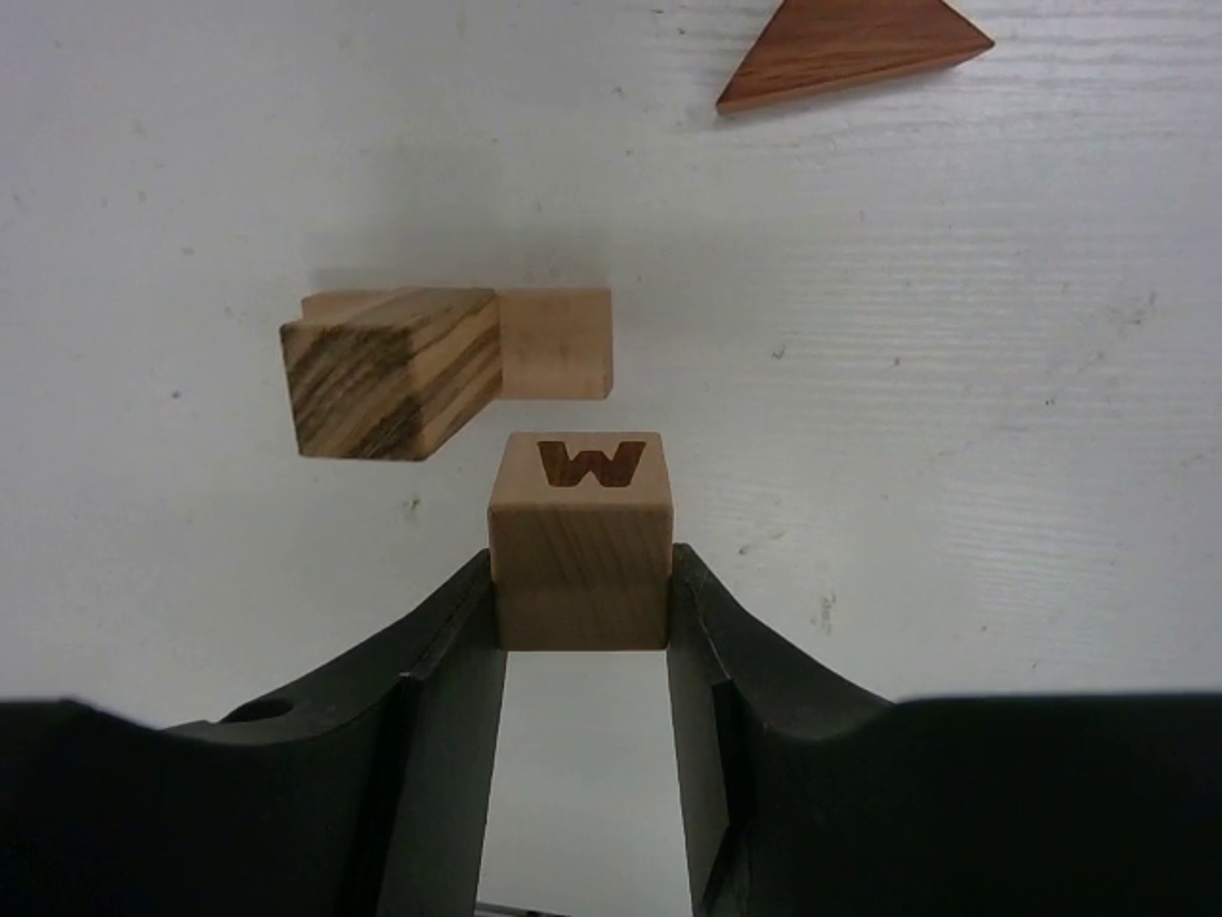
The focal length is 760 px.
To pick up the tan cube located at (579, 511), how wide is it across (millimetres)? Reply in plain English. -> It's about 29 mm across.
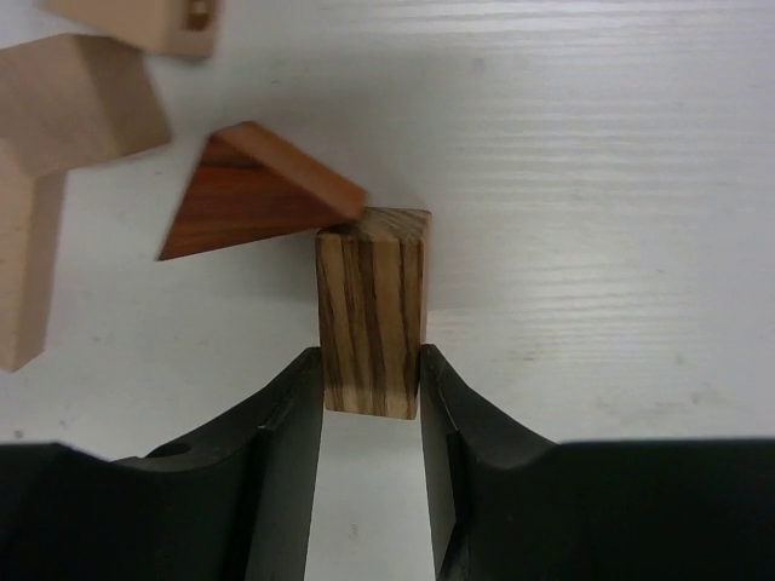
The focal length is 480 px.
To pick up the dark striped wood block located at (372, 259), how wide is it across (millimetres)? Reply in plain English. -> It's about 31 mm across.
